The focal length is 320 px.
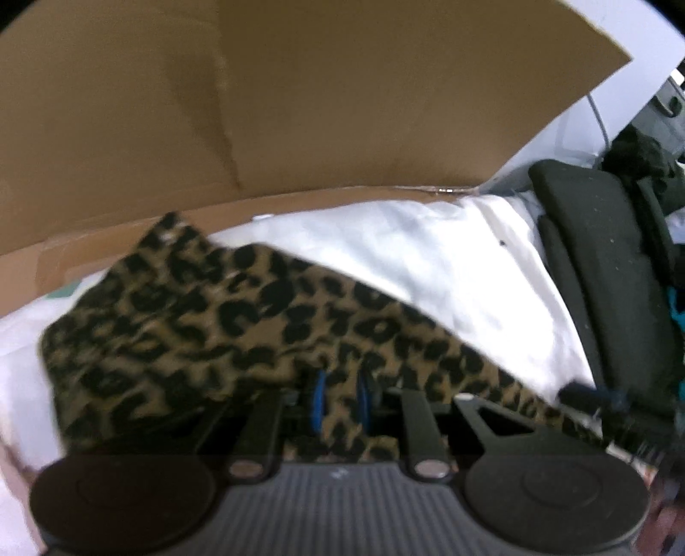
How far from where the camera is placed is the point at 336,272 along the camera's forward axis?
180mm

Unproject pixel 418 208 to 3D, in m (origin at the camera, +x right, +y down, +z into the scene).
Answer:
(0.055, -0.065, 0.219)

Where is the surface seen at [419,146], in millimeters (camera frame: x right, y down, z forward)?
(55, -107, 202)

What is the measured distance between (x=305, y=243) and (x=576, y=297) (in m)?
0.22

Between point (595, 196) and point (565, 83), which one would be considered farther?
point (595, 196)

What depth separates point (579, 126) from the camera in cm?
20.1

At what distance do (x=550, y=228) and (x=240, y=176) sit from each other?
0.26 meters

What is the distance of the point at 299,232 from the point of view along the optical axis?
0.20 meters

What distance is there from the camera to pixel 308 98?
0.498 feet

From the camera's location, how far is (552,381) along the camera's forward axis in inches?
7.49

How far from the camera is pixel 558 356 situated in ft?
0.65

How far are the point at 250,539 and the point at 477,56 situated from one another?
7.83 inches

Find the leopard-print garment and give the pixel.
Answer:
[205,316]

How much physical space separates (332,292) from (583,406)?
0.653 feet

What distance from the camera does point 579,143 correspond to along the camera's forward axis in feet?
0.72

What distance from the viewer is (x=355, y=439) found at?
0.15 m
